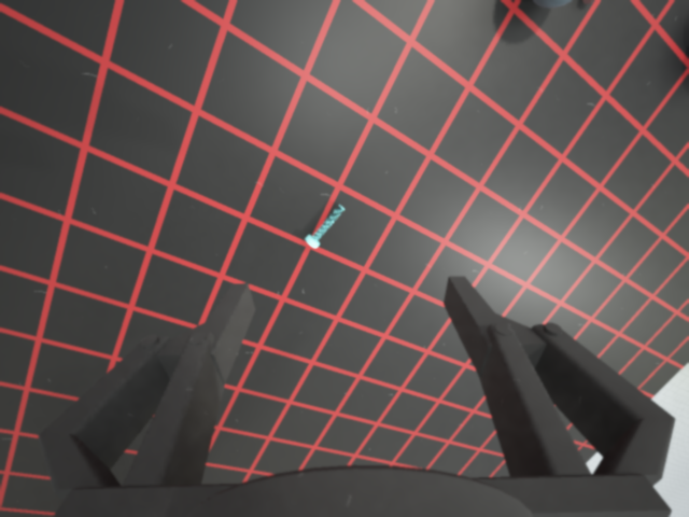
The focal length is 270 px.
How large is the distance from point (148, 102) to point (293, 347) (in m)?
0.213

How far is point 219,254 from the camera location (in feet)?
0.705

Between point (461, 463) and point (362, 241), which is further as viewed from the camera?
point (461, 463)

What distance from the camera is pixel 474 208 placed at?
0.235m

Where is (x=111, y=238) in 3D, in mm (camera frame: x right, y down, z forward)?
(-169, -14, 199)

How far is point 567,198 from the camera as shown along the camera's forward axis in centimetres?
24.6

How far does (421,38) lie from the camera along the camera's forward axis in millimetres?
185

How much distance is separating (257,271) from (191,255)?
0.051 meters

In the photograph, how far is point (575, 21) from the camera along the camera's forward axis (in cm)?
19.6

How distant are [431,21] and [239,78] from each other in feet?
0.433

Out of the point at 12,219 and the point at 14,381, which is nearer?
the point at 12,219

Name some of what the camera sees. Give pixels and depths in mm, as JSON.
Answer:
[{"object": "bolt", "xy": [323, 228], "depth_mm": 213}]

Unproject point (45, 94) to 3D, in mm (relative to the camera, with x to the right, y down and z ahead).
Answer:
(-179, -99, 165)

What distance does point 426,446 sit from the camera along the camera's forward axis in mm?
338

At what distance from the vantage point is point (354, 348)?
10.54 inches

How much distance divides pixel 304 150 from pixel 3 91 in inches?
6.94

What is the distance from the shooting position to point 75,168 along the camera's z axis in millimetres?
180

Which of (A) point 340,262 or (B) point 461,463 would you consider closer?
(A) point 340,262
